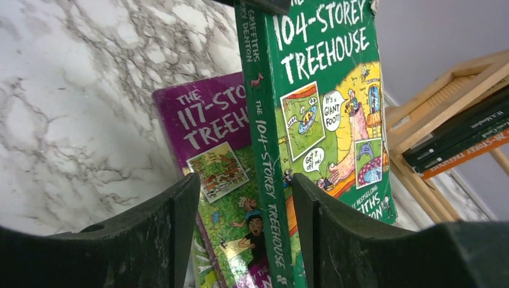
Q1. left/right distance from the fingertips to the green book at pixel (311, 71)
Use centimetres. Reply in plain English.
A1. Centering the tool tip on the green book at pixel (311, 71) calls for a sideways translation of 4.1 cm right.

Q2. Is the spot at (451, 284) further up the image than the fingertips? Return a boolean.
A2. False.

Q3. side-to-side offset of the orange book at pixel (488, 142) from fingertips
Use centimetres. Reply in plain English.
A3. To be in line with the orange book at pixel (488, 142), the fingertips should slide 29.8 cm right.

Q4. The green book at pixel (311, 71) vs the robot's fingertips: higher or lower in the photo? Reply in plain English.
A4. The green book at pixel (311, 71) is higher in the photo.

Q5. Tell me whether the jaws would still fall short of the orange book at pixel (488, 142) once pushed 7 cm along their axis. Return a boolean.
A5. true

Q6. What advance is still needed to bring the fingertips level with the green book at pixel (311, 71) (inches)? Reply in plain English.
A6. Moving straight along its axis, the tool tip reaches the level of the green book at pixel (311, 71) after 2.2 in.

